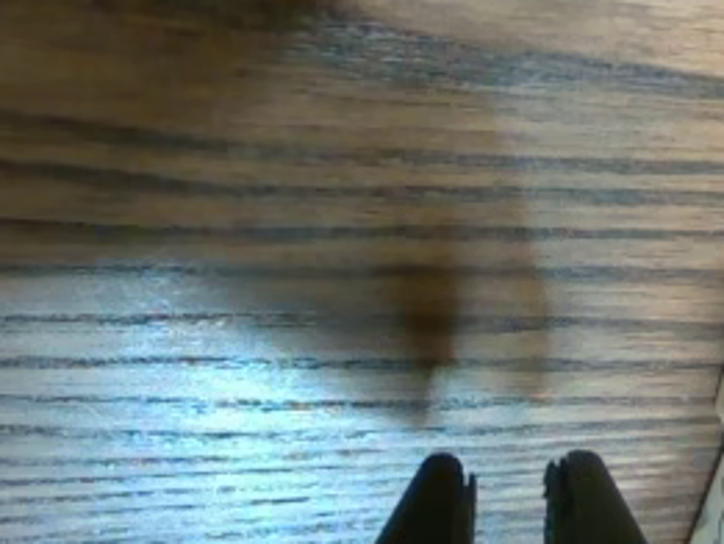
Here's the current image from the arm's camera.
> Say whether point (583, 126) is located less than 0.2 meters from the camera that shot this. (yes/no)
yes
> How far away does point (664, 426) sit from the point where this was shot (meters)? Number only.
0.110
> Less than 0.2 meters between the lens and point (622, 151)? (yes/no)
yes
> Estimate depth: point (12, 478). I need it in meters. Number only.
0.103
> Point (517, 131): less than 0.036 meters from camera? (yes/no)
no
